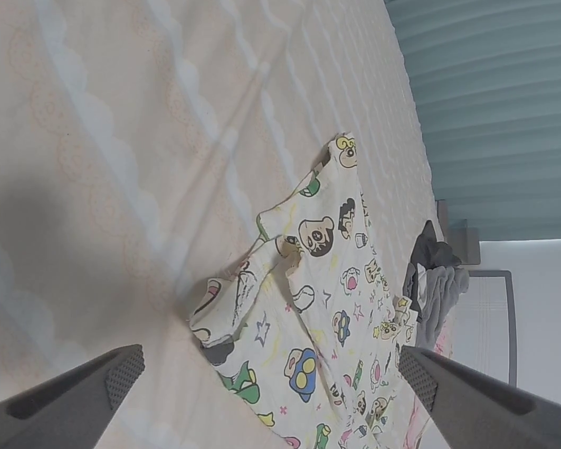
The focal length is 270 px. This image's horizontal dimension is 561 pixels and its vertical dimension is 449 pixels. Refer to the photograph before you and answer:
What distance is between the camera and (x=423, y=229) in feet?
2.92

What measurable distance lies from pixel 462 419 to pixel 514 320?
1.76 metres

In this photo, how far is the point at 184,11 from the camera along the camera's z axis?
6.27 inches

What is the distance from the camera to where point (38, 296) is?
0.09m

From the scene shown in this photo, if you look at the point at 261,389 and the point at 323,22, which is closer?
the point at 261,389

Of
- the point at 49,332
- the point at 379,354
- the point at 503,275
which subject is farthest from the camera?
the point at 503,275

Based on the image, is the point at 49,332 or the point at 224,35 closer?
the point at 49,332

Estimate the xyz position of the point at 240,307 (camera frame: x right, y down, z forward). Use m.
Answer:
(-0.025, 0.052, 0.167)

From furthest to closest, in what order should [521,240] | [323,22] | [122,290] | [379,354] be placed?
[521,240], [379,354], [323,22], [122,290]

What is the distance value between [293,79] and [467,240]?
1.98 m

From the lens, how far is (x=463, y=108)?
1251 mm

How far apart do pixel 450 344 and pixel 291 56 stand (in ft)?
4.58

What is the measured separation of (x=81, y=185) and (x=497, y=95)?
170.9 cm

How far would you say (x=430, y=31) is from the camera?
3.475ft

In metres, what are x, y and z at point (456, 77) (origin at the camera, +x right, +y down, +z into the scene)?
(0.915, -0.752, 1.158)

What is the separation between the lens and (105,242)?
121 mm

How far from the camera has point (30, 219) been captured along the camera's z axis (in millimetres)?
92

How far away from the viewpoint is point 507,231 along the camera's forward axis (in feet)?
5.27

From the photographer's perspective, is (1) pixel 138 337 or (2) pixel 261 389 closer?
(1) pixel 138 337

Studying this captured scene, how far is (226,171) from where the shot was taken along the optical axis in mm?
192

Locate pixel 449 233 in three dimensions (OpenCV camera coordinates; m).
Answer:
(1.247, 0.072, 1.836)

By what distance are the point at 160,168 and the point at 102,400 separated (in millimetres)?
123

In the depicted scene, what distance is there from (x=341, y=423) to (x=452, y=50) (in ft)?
5.14
